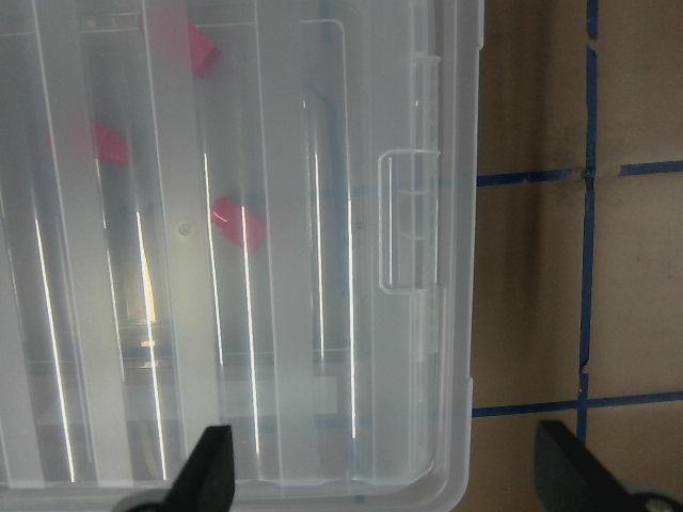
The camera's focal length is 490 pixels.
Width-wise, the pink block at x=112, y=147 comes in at 1.9 cm.
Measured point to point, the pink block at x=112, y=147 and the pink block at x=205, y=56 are 8.3 cm apart.
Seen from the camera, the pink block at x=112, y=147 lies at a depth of 31.4 cm.
